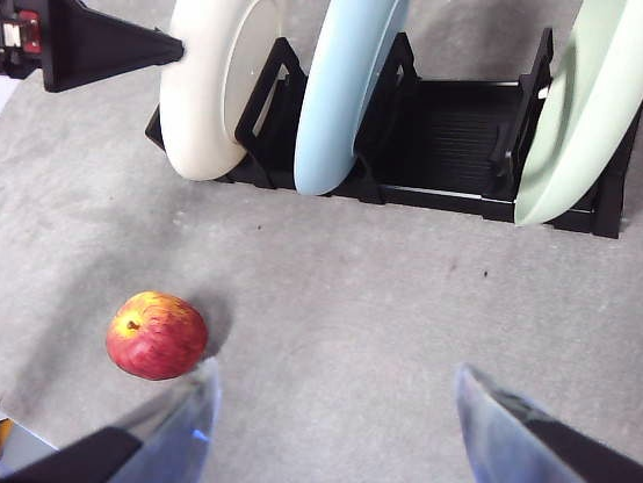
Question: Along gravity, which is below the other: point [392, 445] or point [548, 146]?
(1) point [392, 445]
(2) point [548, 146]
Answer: 1

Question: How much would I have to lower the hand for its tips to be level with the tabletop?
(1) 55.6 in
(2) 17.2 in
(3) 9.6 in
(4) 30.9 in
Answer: 3

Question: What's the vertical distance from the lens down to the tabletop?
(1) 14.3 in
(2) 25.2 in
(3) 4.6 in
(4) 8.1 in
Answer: 1

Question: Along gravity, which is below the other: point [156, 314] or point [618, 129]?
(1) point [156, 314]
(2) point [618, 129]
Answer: 1

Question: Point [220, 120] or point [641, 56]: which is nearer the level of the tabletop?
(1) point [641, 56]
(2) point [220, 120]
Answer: 2

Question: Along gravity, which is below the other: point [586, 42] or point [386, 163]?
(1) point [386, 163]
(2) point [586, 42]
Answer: 1

